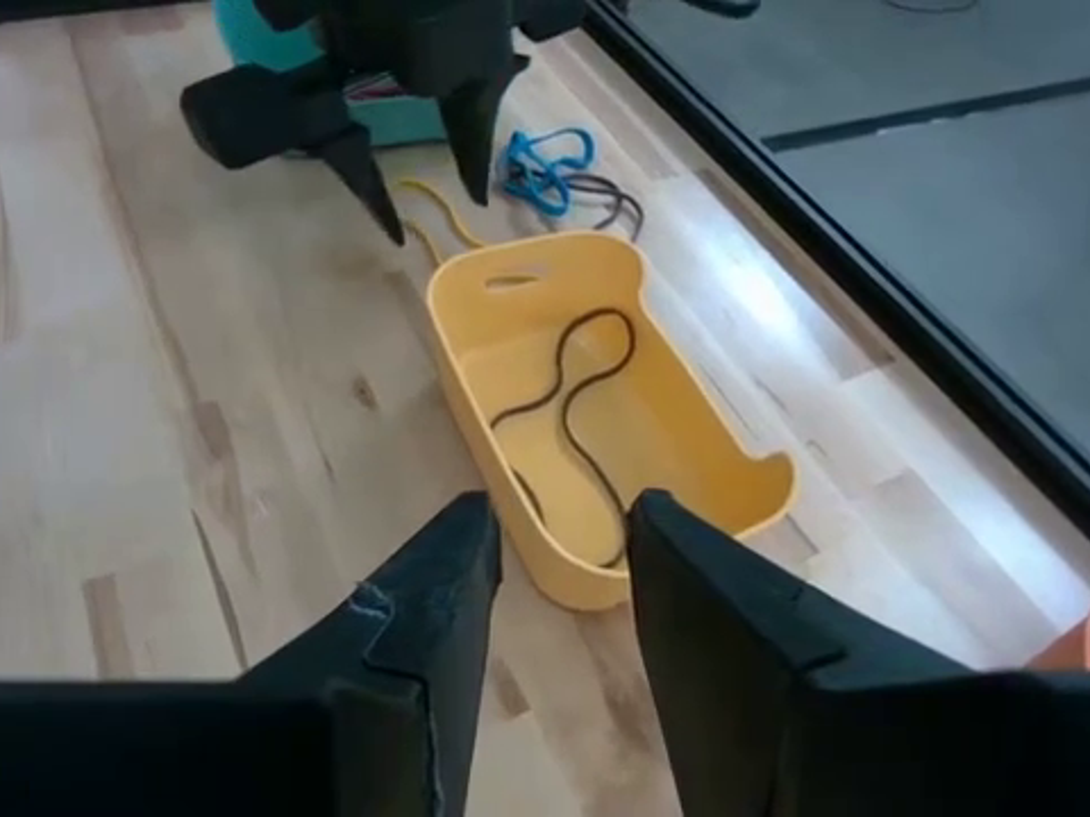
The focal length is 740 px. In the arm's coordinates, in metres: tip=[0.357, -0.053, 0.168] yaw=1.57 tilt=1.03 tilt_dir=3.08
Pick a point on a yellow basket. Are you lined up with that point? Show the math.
Yellow basket: at (509, 293)
Where the gripper would land if it went straight down: (486, 782)
Offset right in the image ~ 0.005 m
Offset up in the image ~ 0.193 m
Image right, in the arm's axes = (cos(yaw), sin(yaw)) = (cos(1.57), sin(1.57)) = (0.001, 1.000)
Image up, in the arm's axes = (-sin(yaw), cos(yaw)) = (-1.000, 0.001)
Move = offset right * image right + offset up * image up = 0.005 * (0.001, 1.000) + 0.193 * (-1.000, 0.001) = (-0.193, 0.005) m
New position = tip + move = (0.357, -0.053) + (-0.193, 0.005) = (0.164, -0.048) m
Length of the move = sqrt((-0.193)**2 + 0.005**2) = 0.193 m
Lined up (within 0.02 m)? 0.193 >= 0.02, so no
